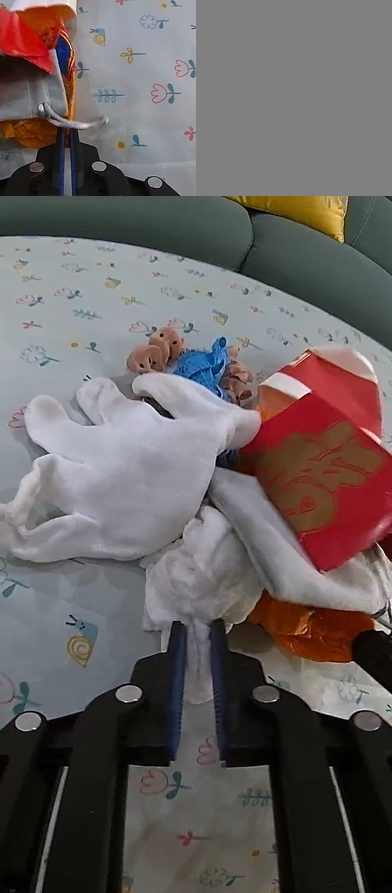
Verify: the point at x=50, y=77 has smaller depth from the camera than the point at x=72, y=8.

yes

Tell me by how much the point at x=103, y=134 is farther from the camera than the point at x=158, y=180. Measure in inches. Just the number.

2.5

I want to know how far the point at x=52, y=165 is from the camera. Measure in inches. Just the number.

3.3

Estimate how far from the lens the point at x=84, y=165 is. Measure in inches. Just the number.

3.4

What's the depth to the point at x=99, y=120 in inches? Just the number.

5.6

